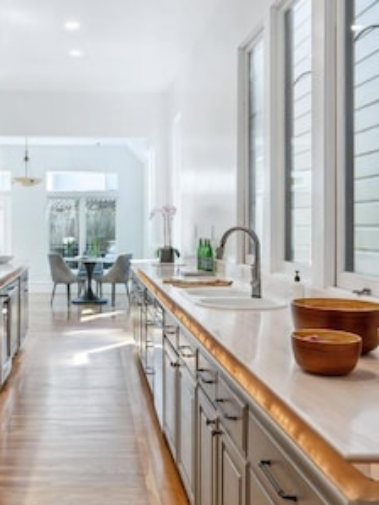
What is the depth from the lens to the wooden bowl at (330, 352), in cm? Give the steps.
Edges: (292, 351), (361, 351)
True size across the view ≈ 17.2 cm
Size in the image = 361 - 292 = 69 px
Focal length ≈ 590 px
Depth = focal length × true size / size in the image = 590 × 17.2 / 69 = 147.1 cm
